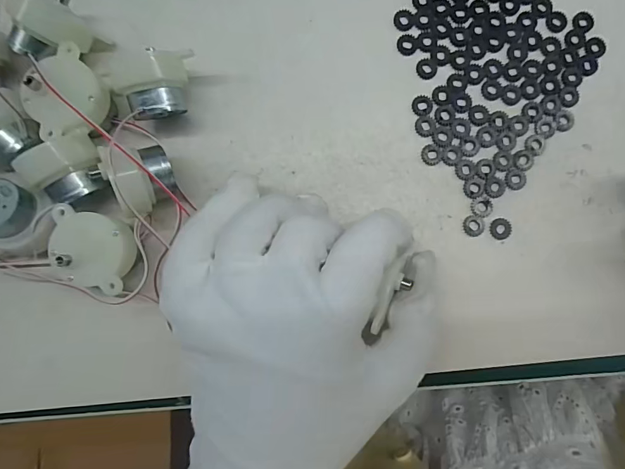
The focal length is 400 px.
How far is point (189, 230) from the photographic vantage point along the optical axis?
0.568 feet

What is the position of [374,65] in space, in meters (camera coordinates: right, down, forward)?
(0.032, -0.087, 0.203)

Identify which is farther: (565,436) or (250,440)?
(565,436)

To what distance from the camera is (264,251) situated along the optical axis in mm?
165

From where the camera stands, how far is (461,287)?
0.643 ft

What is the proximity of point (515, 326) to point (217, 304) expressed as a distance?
0.14 meters

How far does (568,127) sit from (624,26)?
0.203 ft

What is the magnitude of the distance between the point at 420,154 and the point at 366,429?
0.13 m

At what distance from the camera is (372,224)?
0.17 meters

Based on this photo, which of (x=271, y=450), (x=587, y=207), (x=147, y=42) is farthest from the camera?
(x=147, y=42)

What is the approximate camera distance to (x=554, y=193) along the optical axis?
0.19 meters

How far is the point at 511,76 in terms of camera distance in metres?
0.20

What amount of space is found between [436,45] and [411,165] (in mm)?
63

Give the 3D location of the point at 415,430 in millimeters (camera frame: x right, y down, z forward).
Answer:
(80, 152, 305)

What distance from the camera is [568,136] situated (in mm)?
194

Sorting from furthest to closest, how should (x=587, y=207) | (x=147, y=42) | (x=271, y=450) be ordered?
(x=147, y=42), (x=587, y=207), (x=271, y=450)

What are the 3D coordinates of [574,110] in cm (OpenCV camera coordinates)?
(13.5, -6.4, 19.4)

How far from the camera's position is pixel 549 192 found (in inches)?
7.62

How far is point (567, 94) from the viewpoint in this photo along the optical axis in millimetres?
193

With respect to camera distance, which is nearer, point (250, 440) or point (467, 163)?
point (250, 440)

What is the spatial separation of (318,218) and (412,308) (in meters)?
0.06

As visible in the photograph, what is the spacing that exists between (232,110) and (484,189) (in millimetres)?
134
